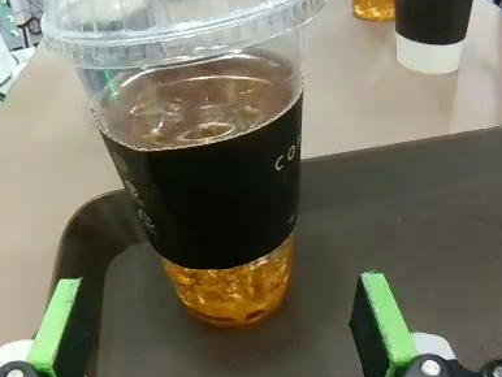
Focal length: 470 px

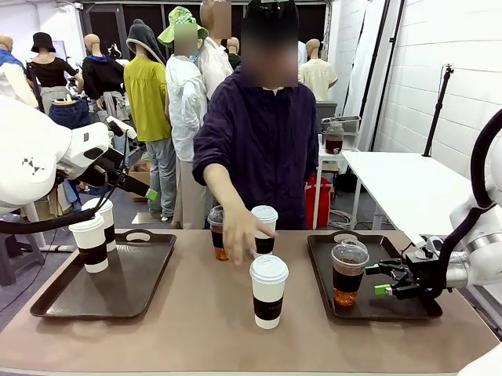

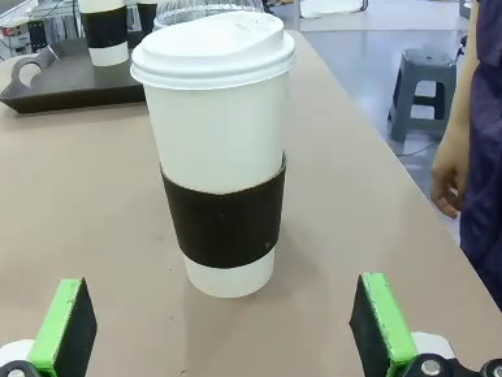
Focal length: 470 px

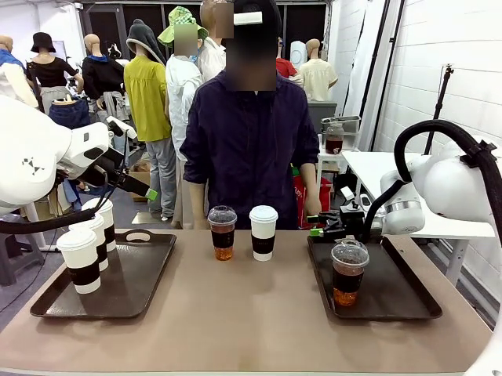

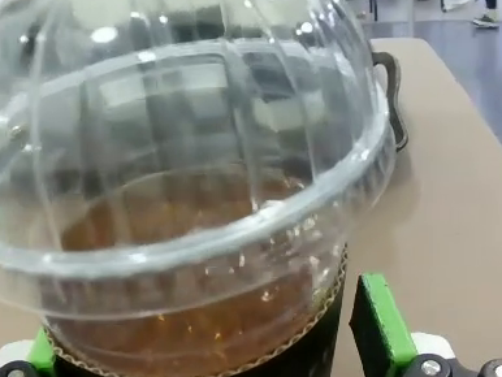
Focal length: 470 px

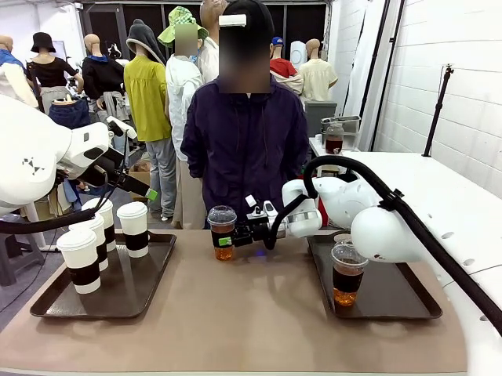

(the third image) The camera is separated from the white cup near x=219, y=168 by 24.5 cm.
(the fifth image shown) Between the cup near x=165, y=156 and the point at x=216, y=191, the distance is 0.8 cm.
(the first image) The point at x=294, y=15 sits 11.9 cm from the camera.
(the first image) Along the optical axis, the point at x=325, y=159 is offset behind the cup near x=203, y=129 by 12.8 cm.
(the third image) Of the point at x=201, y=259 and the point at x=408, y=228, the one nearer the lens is the point at x=201, y=259.
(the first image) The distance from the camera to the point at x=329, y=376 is 19.3 cm.
